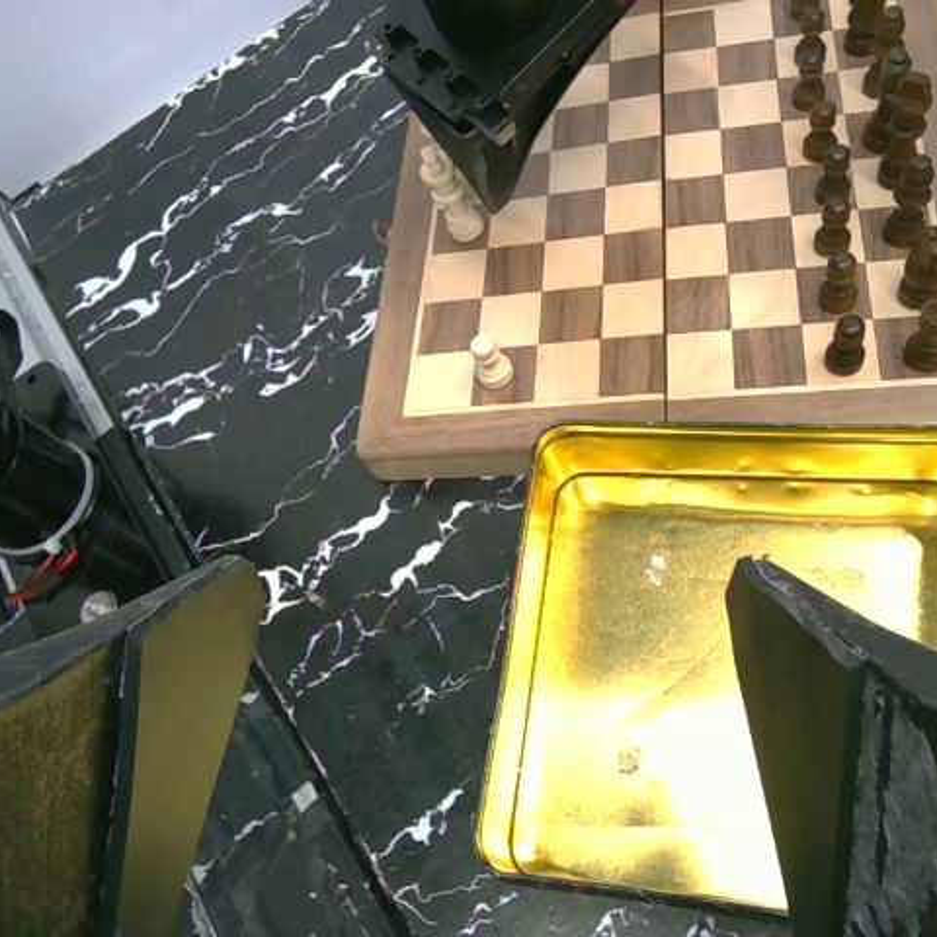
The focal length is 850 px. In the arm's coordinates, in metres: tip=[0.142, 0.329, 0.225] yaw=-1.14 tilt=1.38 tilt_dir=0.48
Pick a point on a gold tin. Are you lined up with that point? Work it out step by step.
Gold tin: pixel (625, 809)
Where the gripper would land if it went straight down: (643, 770)
Error right in the image: about -0.008 m
Error up in the image: about -0.014 m
Image right, in the arm's axes = (cos(yaw), sin(yaw)) = (cos(-1.14), sin(-1.14)) = (0.418, -0.909)
Image up, in the arm's axes = (-sin(yaw), cos(yaw)) = (0.909, 0.418)
Move = error right * image right + error up * image up = -0.008 * (0.418, -0.909) + (-0.014) * (0.909, 0.418) = (-0.016, 0.001) m
Target = tip + move = (0.142, 0.329) + (-0.016, 0.001) = (0.126, 0.330) m
Length of the move = sqrt((-0.016)^2 + 0.001^2) = 0.016 m
Lined up (within 0.02 m)? 0.016 < 0.02, so yes
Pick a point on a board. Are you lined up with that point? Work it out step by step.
Board: pixel (637, 278)
Where the gripper would land if it went straight down: (643, 770)
Error right in the image: about 0.018 m
Error up in the image: about 0.215 m
Image right, in the arm's axes = (cos(yaw), sin(yaw)) = (cos(-1.14), sin(-1.14)) = (0.418, -0.909)
Image up, in the arm's axes = (-sin(yaw), cos(yaw)) = (0.909, 0.418)
Move = error right * image right + error up * image up = 0.018 * (0.418, -0.909) + 0.215 * (0.909, 0.418) = (0.203, 0.074) m
Target = tip + move = (0.142, 0.329) + (0.203, 0.074) = (0.345, 0.403) m
Length of the move = sqrt(0.203^2 + 0.074^2) = 0.216 m
Lined up (within 0.02 m)? 0.216 >= 0.02, so no
